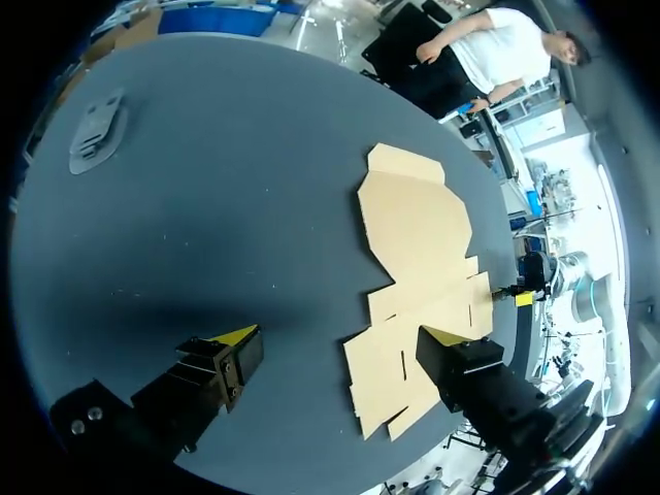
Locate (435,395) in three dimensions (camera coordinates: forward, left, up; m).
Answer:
(0.270, -0.155, -0.226)

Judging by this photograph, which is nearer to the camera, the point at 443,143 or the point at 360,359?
the point at 360,359

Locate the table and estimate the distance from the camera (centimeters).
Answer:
(206,206), 15.7 centimeters

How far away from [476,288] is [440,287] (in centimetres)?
14.4

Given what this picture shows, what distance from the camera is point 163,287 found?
0.13 m

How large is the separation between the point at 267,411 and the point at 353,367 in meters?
0.10

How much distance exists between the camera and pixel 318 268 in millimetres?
203

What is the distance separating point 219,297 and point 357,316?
13.5 centimetres

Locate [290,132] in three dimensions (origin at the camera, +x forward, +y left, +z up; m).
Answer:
(0.208, 0.054, 0.134)

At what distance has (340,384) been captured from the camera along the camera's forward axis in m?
0.20

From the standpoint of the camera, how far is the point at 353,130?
0.26 meters

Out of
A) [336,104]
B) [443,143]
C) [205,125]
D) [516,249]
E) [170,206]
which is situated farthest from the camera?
[516,249]

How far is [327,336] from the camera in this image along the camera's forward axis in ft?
0.65

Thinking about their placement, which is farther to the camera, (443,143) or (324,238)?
(443,143)

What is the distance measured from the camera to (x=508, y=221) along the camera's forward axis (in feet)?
2.01

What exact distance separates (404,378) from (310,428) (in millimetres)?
135

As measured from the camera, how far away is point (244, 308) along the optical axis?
0.16 m

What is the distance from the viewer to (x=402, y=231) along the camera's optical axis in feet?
0.89
